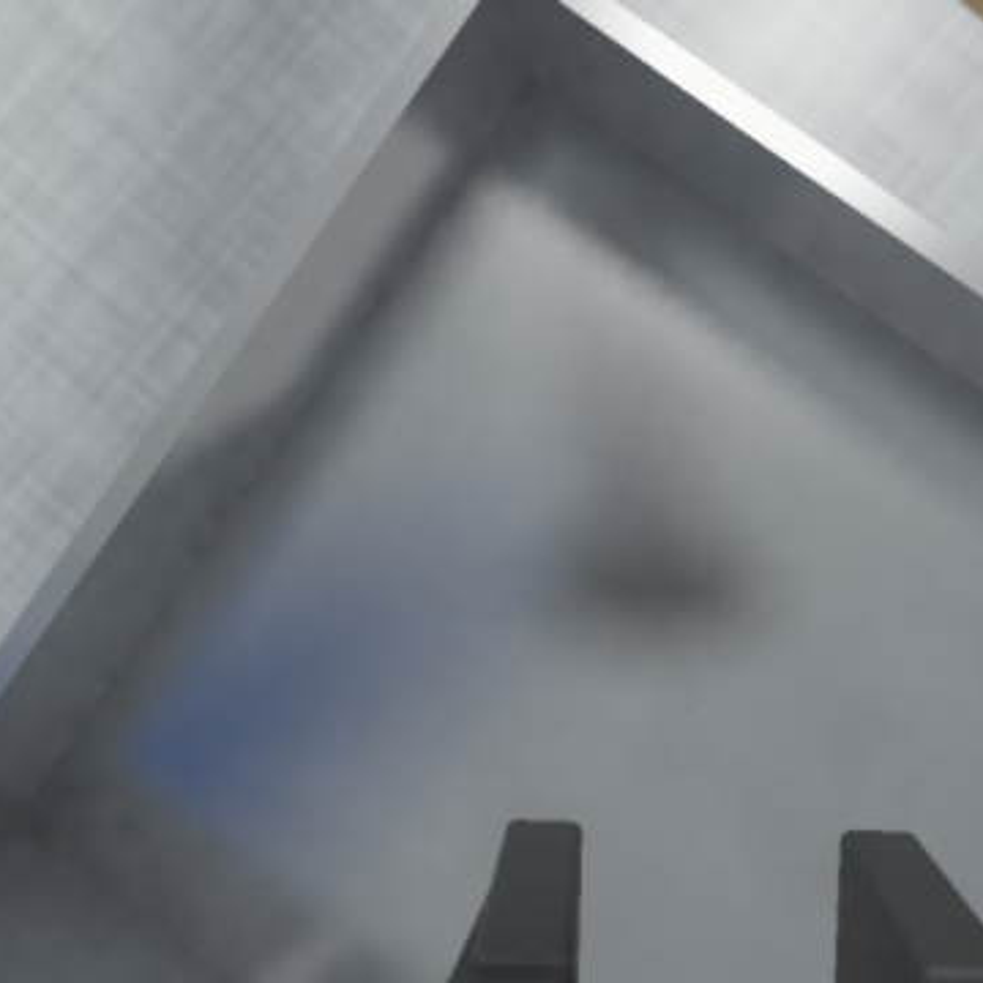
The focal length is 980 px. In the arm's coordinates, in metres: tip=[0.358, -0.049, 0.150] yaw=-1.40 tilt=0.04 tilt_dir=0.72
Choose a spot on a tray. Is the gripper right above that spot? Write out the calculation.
Tray: pixel (678, 599)
Going straight down, the gripper lands at: (660, 676)
Error right in the picture: about 0.003 m
Error up in the picture: about 0.018 m
Picture right, in the arm's axes = (cos(yaw), sin(yaw)) = (cos(-1.40), sin(-1.40)) = (0.170, -0.985)
Picture up, in the arm's axes = (-sin(yaw), cos(yaw)) = (0.985, 0.170)
Move = error right * picture right + error up * picture up = 0.003 * (0.170, -0.985) + 0.018 * (0.985, 0.170) = (0.018, 0.000) m
Target = tip + move = (0.358, -0.049) + (0.018, 0.000) = (0.376, -0.049) m
Length of the move = sqrt(0.018^2 + 0.000^2) = 0.018 m
Lined up (within 0.02 m)? 0.018 < 0.02, so yes
